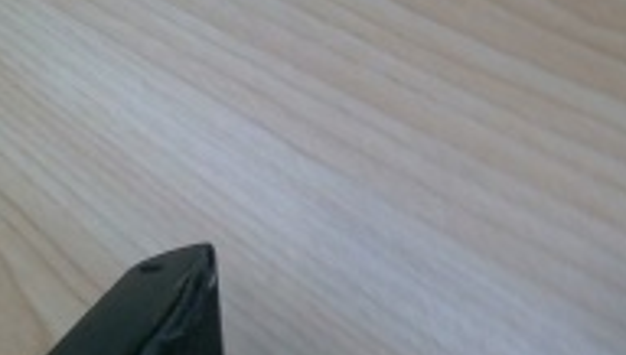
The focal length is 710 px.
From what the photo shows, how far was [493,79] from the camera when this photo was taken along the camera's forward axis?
149 mm

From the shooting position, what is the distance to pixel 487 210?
13.1 cm

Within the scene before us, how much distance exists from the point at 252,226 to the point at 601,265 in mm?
64

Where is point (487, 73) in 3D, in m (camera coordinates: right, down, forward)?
(0.037, -0.022, 0.149)

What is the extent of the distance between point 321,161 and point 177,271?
55mm

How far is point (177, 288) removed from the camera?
0.083 m

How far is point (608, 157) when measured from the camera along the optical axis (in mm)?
138

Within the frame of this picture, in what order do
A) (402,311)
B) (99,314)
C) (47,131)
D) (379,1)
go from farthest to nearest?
(379,1)
(47,131)
(402,311)
(99,314)

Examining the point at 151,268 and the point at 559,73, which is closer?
the point at 151,268

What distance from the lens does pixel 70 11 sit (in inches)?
6.18

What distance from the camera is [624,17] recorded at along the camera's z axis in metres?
0.159

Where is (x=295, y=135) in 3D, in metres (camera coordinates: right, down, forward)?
(-0.003, -0.008, 0.140)

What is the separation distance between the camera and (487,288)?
0.401 ft

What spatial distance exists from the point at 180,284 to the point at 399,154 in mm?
65

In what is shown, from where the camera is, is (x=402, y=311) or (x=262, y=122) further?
(x=262, y=122)

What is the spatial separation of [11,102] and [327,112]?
6.0 centimetres

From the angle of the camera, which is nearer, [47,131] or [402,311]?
[402,311]

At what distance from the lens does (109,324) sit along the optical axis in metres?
0.075

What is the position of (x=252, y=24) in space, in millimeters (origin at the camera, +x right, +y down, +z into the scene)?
(-12, -32, 156)

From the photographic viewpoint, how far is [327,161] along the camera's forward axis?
0.449ft

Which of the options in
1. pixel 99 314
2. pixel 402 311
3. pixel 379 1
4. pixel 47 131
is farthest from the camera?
pixel 379 1

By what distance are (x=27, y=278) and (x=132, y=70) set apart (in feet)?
0.155

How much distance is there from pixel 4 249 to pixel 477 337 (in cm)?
8.2
